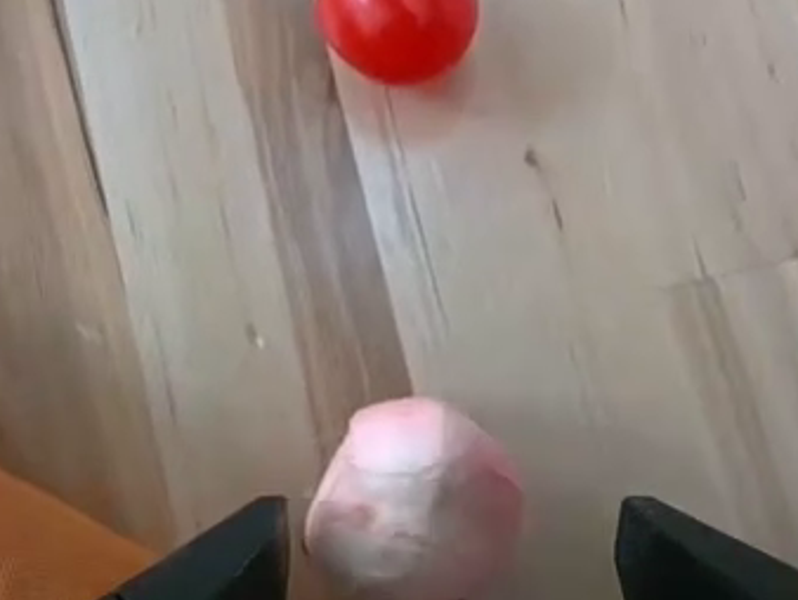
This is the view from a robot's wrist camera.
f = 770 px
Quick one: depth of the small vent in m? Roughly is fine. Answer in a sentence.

The camera can't see the small vent from here.

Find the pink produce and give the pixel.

(416,509)

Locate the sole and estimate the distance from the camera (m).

The camera can't see the sole from here.

